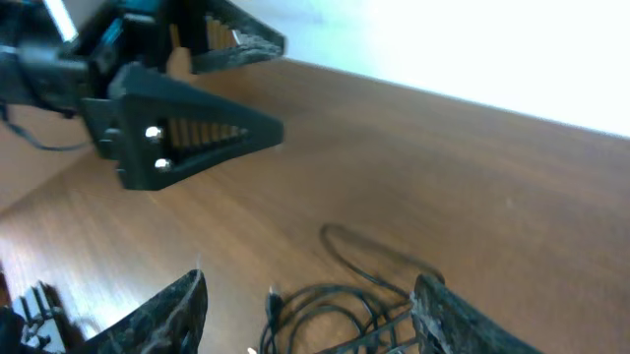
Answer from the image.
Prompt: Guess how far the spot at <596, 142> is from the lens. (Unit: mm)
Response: 484 mm

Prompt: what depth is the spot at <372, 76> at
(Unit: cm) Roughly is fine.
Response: 75 cm

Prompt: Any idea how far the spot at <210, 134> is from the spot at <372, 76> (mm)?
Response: 654 mm

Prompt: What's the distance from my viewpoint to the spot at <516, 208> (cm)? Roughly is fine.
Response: 44 cm

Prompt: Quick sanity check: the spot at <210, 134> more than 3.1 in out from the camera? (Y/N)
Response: Y

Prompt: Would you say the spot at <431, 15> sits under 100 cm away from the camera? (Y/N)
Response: Y

